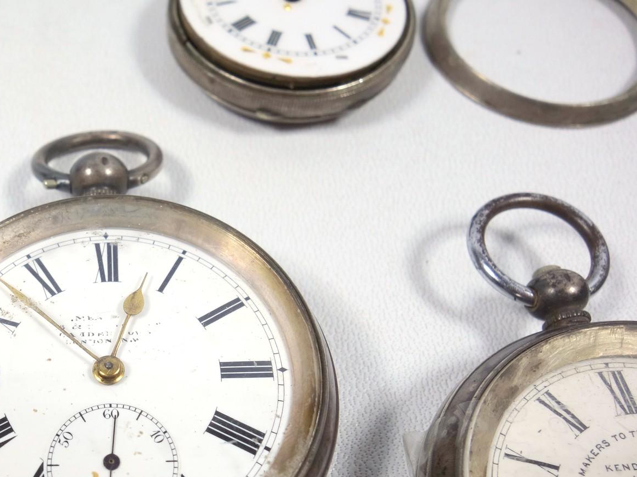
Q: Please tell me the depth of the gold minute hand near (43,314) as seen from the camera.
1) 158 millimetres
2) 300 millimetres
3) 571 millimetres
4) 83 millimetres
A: 1
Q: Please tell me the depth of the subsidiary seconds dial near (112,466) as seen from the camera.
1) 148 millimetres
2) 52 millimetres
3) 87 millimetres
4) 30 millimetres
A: 1
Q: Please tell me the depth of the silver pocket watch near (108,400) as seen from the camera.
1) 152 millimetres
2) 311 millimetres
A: 1
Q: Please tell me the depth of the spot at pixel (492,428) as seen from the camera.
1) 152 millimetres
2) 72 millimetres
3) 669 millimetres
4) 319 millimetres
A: 1
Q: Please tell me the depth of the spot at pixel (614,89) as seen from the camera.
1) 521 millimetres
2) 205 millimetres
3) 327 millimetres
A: 2
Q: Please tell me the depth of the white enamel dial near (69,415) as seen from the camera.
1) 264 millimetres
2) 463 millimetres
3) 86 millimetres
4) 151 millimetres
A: 4
